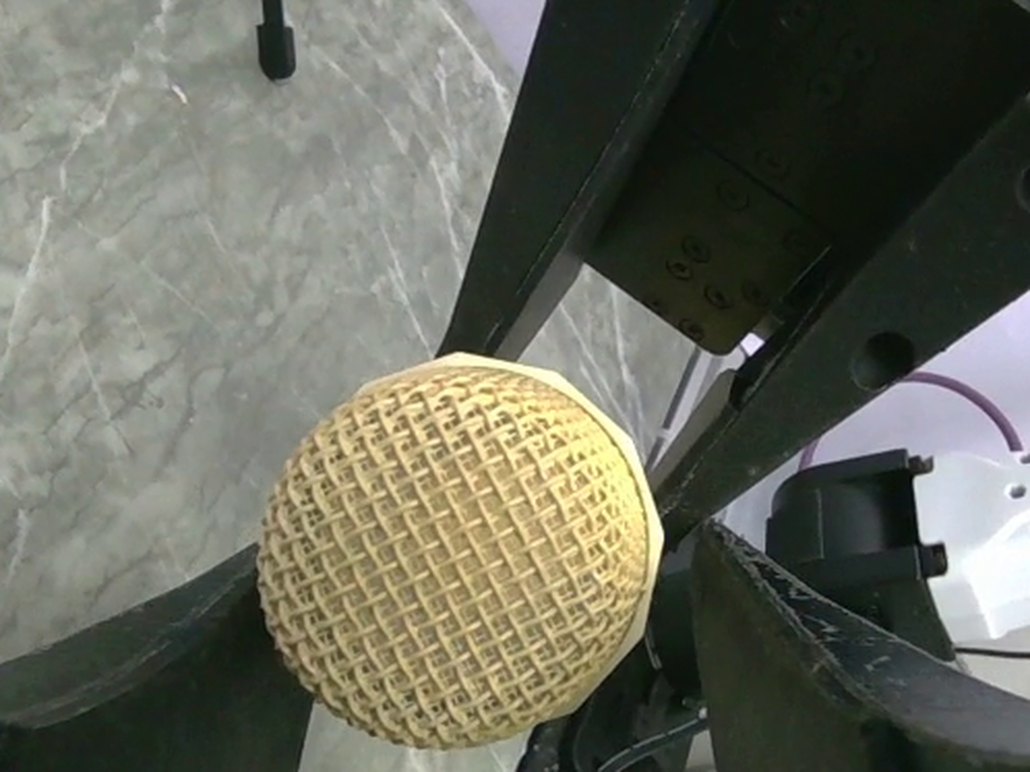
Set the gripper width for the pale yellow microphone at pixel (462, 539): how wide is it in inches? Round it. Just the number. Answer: 2
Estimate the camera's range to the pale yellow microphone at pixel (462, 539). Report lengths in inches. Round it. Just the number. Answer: 4
